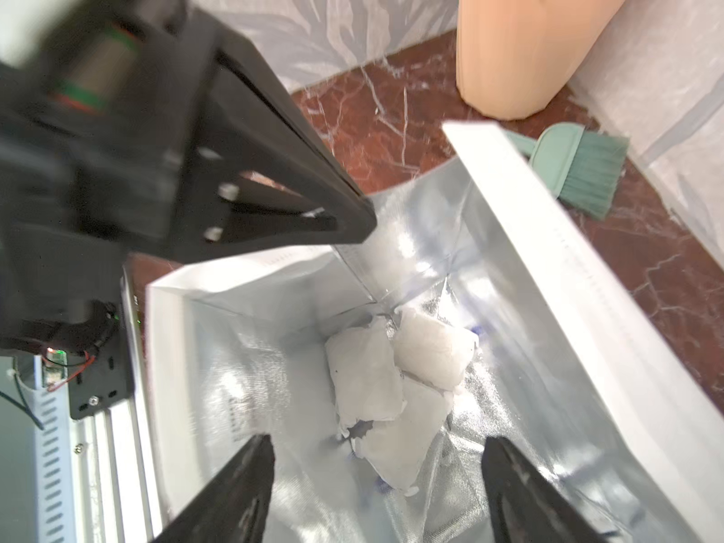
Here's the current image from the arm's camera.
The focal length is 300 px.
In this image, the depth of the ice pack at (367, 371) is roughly 34 centimeters.
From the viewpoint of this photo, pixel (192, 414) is 13 centimeters away.
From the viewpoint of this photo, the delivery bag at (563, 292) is 10 centimeters away.
